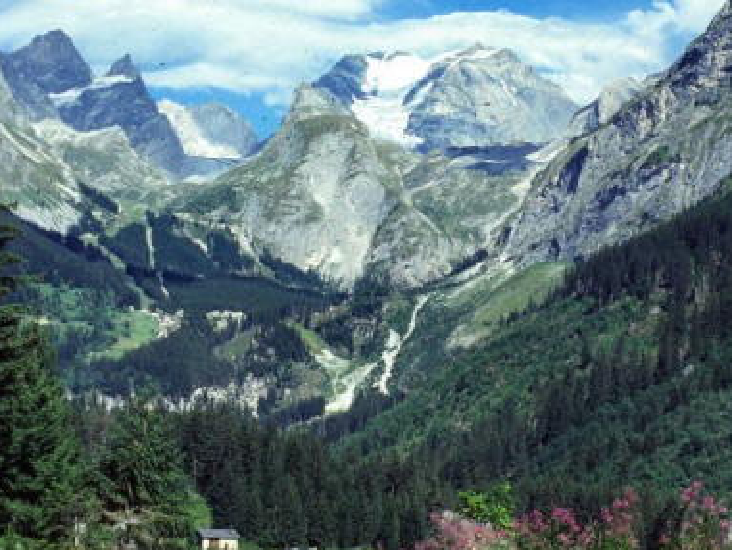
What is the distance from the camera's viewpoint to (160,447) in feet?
97.8

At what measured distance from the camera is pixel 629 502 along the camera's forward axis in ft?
36.3

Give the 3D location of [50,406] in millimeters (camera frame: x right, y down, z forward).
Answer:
(-13571, 5657, 43282)

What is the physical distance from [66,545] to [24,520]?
3656mm

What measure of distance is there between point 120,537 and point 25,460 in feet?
11.6

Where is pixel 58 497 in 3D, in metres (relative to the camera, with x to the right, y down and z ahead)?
(-9.11, 6.60, 29.94)

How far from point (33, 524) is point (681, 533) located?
20.1 meters

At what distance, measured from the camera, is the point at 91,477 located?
29435 millimetres

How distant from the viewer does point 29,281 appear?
2639cm

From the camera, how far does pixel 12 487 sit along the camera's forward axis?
26.0 metres

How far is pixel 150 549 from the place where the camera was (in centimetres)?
2952

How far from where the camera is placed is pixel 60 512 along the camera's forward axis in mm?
27973

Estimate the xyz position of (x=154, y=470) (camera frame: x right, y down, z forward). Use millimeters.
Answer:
(-6255, 5816, 29677)

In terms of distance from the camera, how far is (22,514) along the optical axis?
2518cm

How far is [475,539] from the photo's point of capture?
32.3ft
